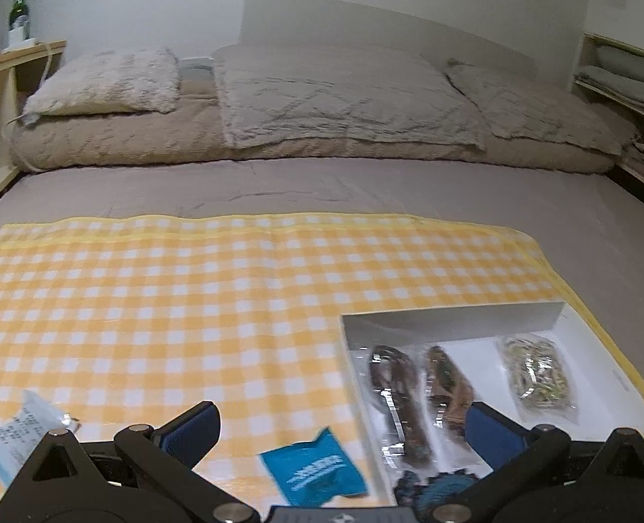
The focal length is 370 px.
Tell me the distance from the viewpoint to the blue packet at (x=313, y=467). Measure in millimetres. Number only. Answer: 243
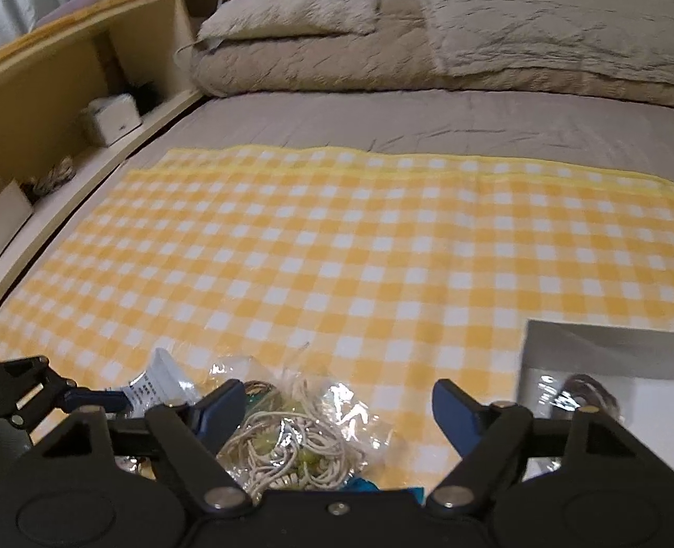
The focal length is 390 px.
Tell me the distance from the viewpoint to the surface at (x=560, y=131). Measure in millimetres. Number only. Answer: 461
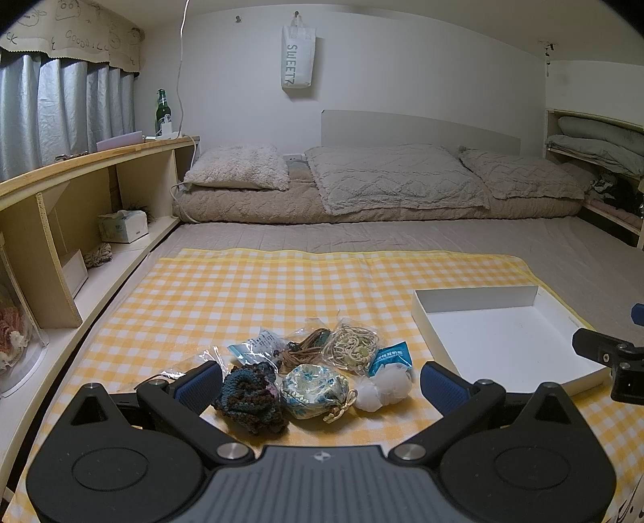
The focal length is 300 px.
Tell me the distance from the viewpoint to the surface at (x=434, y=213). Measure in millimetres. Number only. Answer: 1038
